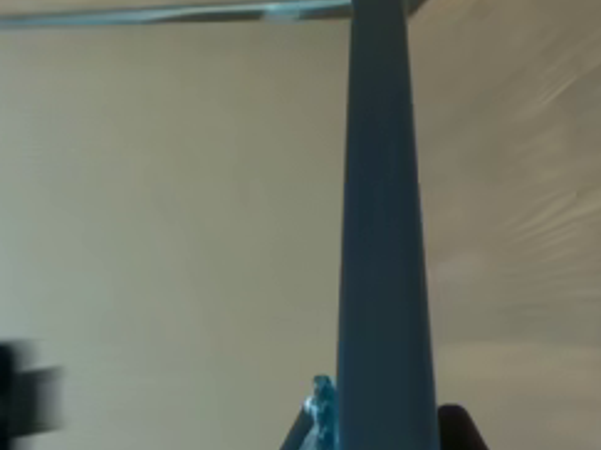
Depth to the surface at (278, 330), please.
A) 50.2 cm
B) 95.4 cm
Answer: B
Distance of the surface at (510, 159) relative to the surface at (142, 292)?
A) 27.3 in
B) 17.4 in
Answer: B
